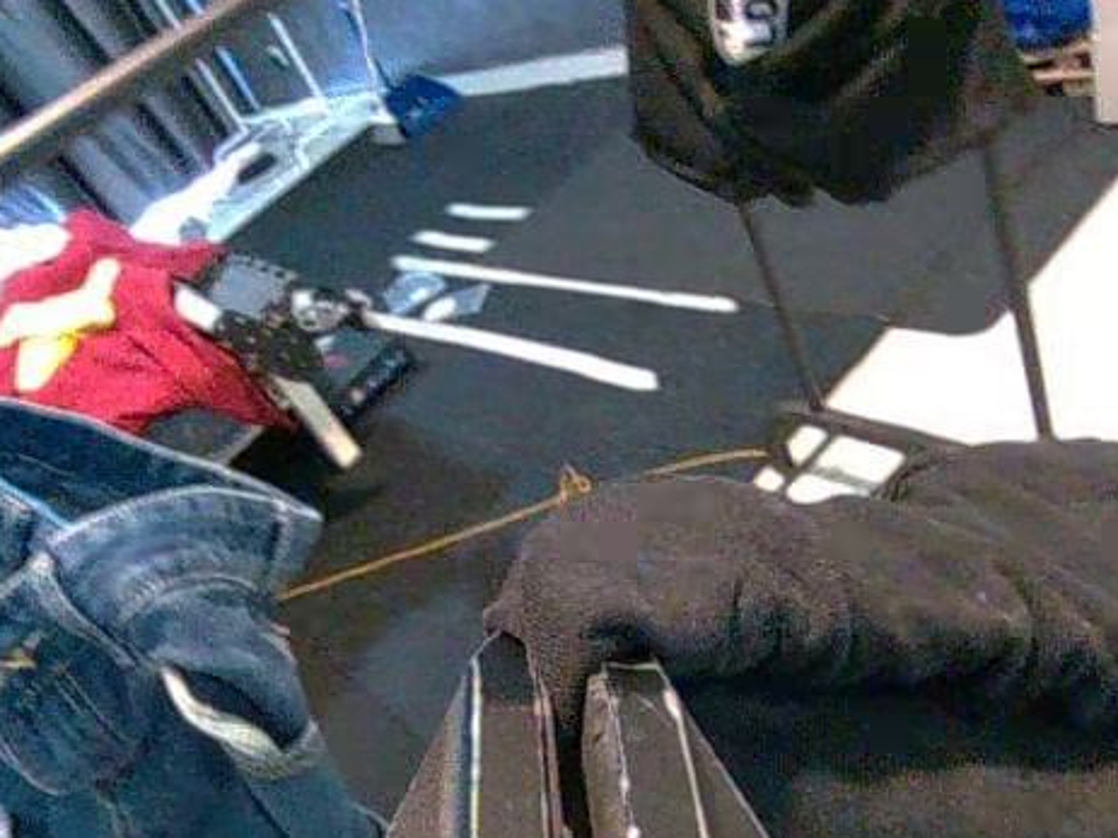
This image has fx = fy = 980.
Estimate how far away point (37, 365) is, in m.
1.40
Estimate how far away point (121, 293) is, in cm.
141.8
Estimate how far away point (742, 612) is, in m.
0.11
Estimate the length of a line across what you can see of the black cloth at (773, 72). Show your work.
Actual size ≈ 28.1 cm
Edges: (631, 72), (1027, 72)
Size in the image = 1027 - 631 = 396 px
